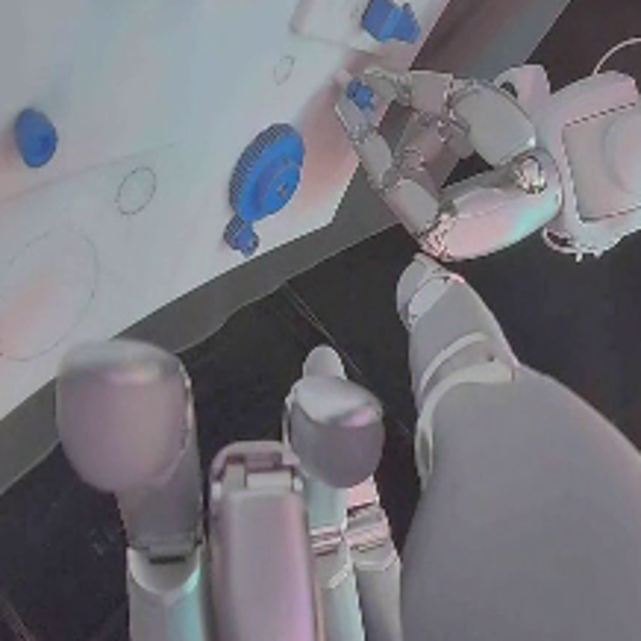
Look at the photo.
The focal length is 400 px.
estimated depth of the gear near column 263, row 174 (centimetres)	26.9
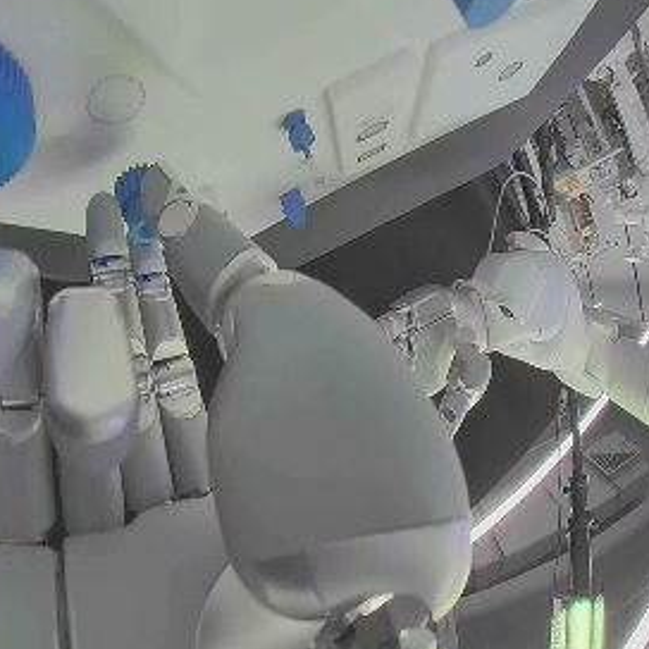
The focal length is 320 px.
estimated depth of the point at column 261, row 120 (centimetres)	15.0
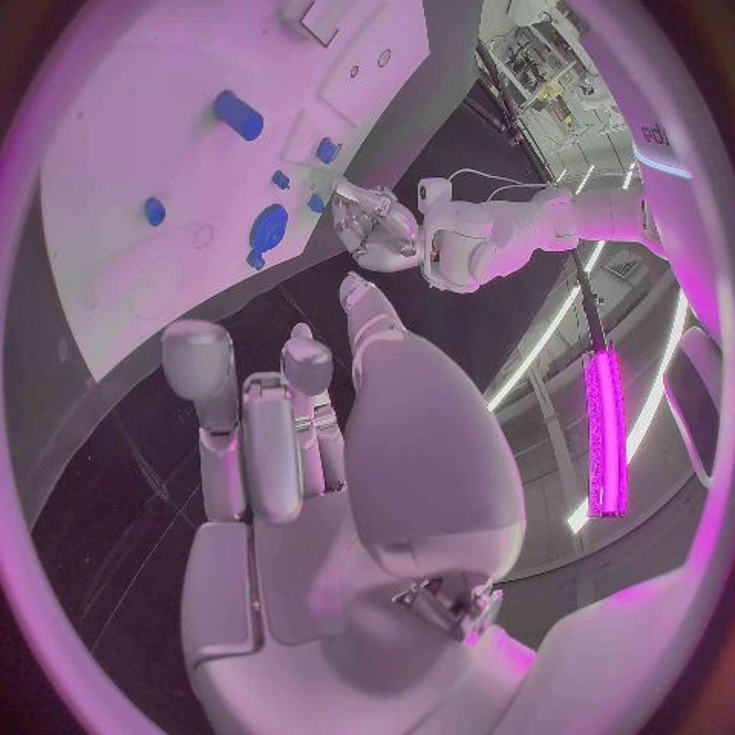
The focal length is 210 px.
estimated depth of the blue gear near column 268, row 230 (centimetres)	23.4
